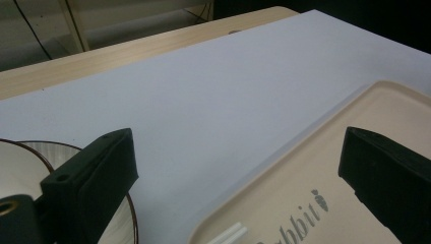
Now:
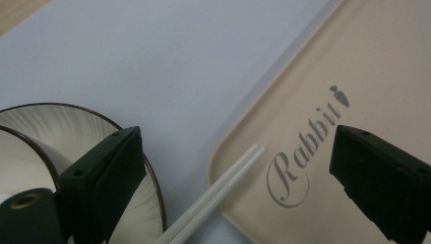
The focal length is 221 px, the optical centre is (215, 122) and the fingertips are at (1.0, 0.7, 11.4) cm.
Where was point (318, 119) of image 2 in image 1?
[299, 217]
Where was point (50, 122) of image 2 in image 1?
[59, 158]
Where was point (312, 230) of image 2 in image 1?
out of view
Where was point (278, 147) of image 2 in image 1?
[258, 238]
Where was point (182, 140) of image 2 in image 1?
[170, 209]
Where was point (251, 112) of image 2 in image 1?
[238, 196]
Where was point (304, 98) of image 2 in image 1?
[288, 195]
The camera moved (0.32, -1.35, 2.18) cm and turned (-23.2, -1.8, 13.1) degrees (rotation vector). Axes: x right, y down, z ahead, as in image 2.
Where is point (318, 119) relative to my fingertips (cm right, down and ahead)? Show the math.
In image 1: (299, 217)
Lens distortion: small
Without the rotation = (299, 217) rotated by (23.2, 1.8, -13.1) degrees = (310, 103)
Shift in y = 103 - 119 = -16 px
Pixels from centre = 103 - 122 = -19 px
Depth = (focal length · move down - pixels from centre · move ahead) / shift = (221 · (-1.35) - (-19) · 2.18) / (-16) = (-298.35 - (-41.42)) / (-16) = -256.93 / (-16) = 16.1 cm
Right of the camera = (x - centre x) · depth / focal length = (318 - 215) · 16.1 / 221 = 7.5 cm
Down from the camera = (y - centre y) · depth / focal length = (119 - 122) · 16.1 / 221 = -0.2 cm
Offset = (right, down, depth) - fingertips = (7.5, -0.2, 16.1) - (1.0, 0.7, 11.4) = (6.5, -0.9, 4.7) cm
Between the fingers? no
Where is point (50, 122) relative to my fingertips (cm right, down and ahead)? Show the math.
In image 1: (59, 158)
Lens distortion: small
Without the rotation = (59, 158) rotated by (23.2, 1.8, -13.1) degrees = (73, 101)
Shift in x = 73 - 50 = 23 px
Pixels from centre = 73 - 215 = -142 px
Depth = (focal length · move right - pixels from centre · move ahead) / shift = (221 · 0.32 - (-142) · 2.18) / 23 = (70.72 - (-309.56)) / 23 = 380.28 / 23 = 16.5 cm
Right of the camera ≈ -12.5 cm
Down from the camera ≈ 0.0 cm
Offset = (right, down, depth) - fingertips = (-12.5, 0.0, 16.5) - (1.0, 0.7, 11.4) = (-13.5, -0.7, 5.1) cm
Between the fingers? no
